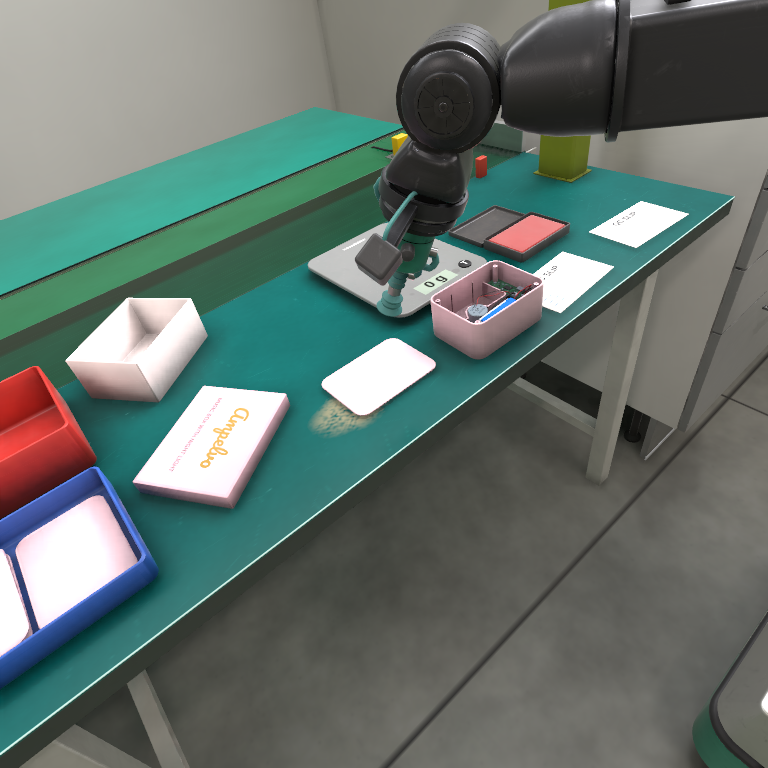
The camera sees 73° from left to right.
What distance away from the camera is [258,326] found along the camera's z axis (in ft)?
2.29

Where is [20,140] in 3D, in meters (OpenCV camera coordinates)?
(-1.403, -0.940, 2.014)

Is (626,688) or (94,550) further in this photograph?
(626,688)

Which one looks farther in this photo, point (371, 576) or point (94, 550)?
point (371, 576)

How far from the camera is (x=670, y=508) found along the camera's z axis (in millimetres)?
1242

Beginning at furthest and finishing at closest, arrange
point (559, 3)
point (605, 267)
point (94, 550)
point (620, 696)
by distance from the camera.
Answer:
point (620, 696), point (559, 3), point (605, 267), point (94, 550)

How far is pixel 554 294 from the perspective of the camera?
0.66 m

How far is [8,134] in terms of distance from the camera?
6.507 feet

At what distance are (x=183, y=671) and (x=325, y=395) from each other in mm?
884

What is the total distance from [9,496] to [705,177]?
3.595ft

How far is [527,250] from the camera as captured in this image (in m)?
0.72

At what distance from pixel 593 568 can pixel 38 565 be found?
1.07 metres

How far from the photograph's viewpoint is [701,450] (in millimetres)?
1351

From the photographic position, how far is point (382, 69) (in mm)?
2394

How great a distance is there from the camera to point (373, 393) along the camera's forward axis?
0.56 m

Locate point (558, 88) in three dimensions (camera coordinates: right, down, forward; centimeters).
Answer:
(10.2, -17.3, 30.6)

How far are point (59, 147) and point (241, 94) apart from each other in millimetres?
838

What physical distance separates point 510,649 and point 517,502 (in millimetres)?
357

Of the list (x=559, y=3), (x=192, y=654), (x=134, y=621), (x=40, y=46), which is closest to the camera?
(x=134, y=621)

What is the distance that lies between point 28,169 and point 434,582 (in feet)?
7.19

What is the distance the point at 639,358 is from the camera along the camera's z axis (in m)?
1.20

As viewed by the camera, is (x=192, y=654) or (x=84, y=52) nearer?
(x=192, y=654)

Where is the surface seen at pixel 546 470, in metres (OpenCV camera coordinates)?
(0.427, 0.227, 1.370)
